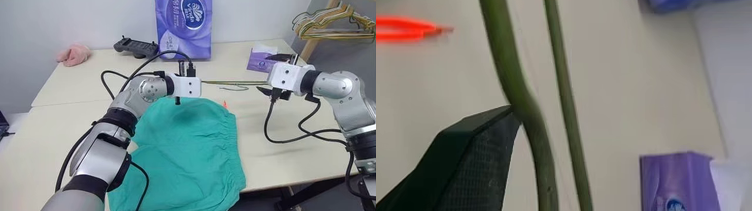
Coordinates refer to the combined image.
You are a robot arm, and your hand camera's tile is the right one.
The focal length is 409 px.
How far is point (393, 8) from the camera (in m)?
0.228
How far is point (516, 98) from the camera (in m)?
0.096
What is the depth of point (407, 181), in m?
0.066
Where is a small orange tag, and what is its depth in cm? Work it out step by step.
Pixel: (379, 29)
Endpoints: (384, 15), (384, 41)
Size in the image = 41 - 15 = 26 px
Actual size ~ 1.4 cm
Depth = focal length * actual size / size in the image = 409 * 1.4 / 26 = 22.0 cm
